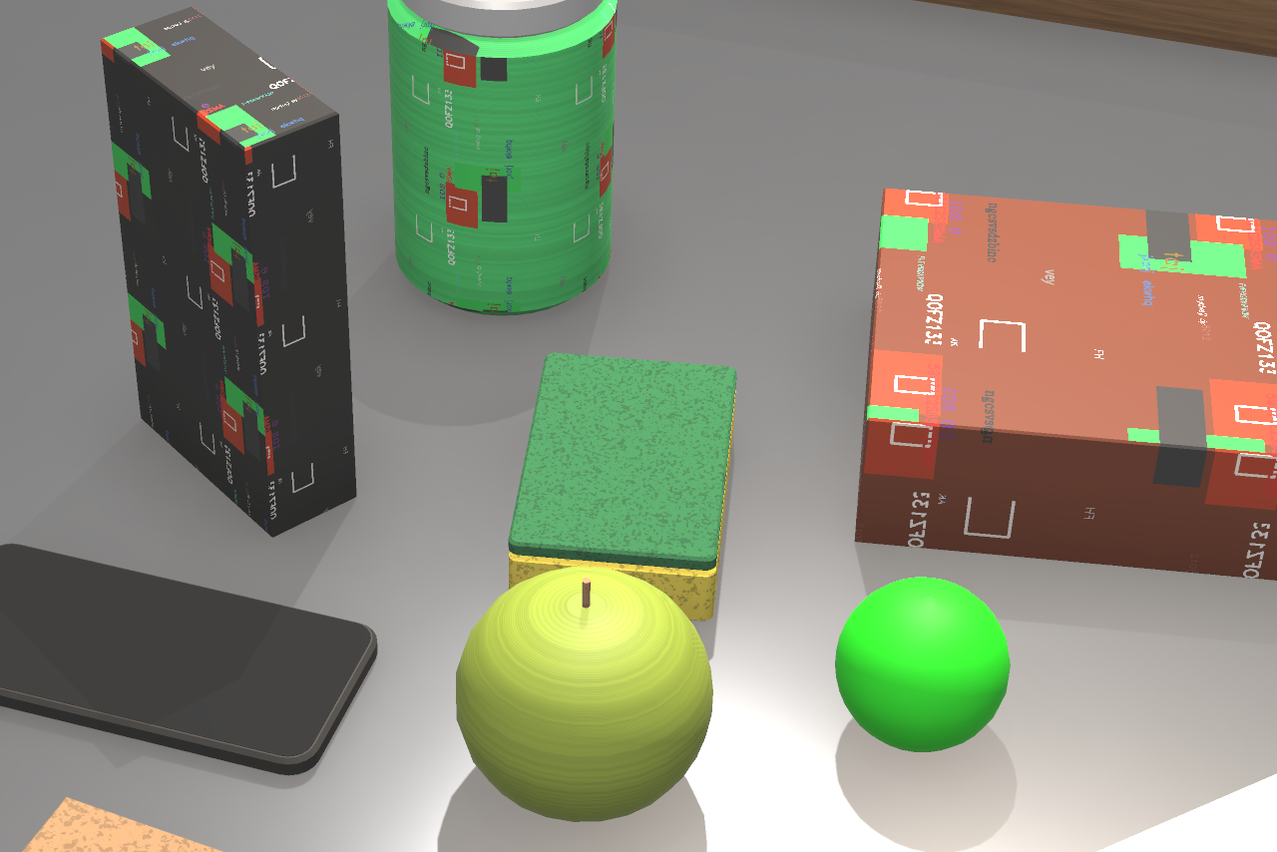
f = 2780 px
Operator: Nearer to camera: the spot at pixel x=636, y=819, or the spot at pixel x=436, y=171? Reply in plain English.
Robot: The closer one is the spot at pixel x=636, y=819.
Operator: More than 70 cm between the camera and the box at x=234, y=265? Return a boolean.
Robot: True
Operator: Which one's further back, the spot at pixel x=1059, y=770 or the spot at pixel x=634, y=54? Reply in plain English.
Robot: That would be the spot at pixel x=634, y=54.
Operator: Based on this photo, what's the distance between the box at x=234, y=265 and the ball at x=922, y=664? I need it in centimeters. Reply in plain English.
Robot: Roughly 26.3 cm.
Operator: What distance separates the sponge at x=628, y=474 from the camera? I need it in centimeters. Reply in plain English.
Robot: About 97.5 cm from the camera.
